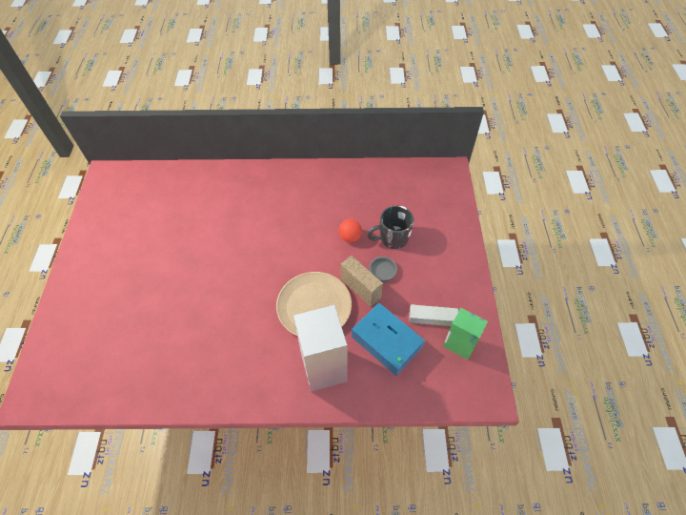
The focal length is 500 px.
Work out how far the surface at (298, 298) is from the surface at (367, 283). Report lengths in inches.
Around 6.6 inches.
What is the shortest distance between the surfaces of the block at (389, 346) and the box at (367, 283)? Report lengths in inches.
Around 0.7 inches.
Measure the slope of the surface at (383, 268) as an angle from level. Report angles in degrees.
Around 0 deg.
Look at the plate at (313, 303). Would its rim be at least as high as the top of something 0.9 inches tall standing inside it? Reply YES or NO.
NO.
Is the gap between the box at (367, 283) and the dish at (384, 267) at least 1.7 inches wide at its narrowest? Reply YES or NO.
NO.
